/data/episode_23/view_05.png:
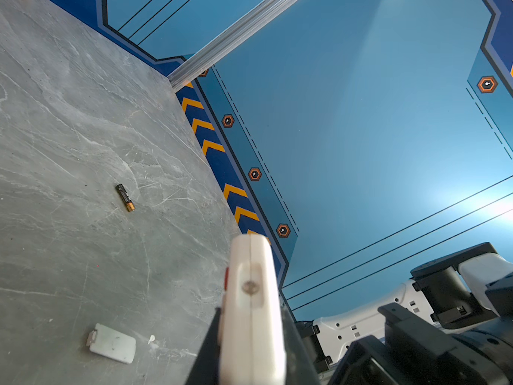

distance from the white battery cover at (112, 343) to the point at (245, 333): 29.1 centimeters
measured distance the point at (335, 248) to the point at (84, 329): 67.5 centimeters
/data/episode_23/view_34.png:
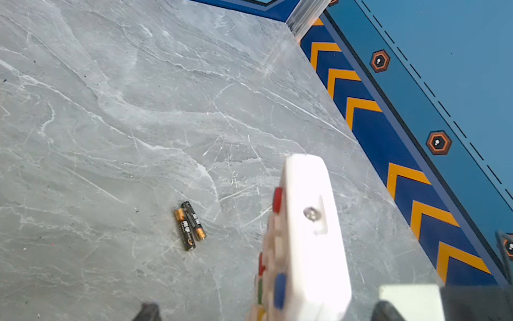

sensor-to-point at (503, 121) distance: 57.2 centimeters
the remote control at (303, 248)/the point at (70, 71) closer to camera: The remote control at (303, 248)
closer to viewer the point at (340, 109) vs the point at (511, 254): The point at (511, 254)
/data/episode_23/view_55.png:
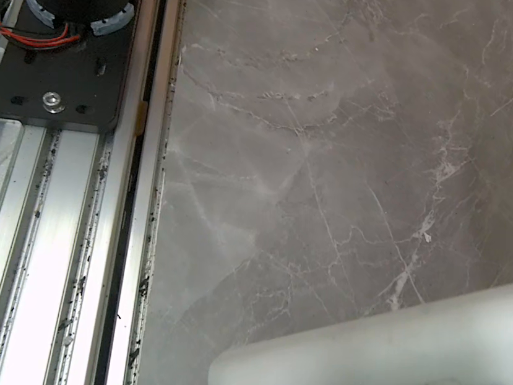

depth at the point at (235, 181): 30.1 centimeters
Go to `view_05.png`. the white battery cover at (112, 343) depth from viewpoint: 28.1 centimeters
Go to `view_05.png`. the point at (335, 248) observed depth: 79.3 centimeters
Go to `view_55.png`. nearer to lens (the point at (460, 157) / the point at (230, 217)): The point at (230, 217)
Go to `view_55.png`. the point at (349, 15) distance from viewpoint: 39.1 centimeters
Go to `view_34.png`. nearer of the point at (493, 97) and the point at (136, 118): The point at (136, 118)
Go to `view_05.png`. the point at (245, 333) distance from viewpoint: 6.5 centimeters
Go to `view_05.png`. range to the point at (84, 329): 26.8 centimeters
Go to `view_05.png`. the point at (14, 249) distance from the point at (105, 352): 13.2 centimeters
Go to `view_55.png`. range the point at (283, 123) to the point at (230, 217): 8.6 centimeters
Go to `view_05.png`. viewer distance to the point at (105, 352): 27.0 centimeters
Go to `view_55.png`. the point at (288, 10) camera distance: 37.9 centimeters
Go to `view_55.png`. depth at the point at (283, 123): 32.8 centimeters
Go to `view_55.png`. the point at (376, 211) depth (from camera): 31.0 centimeters
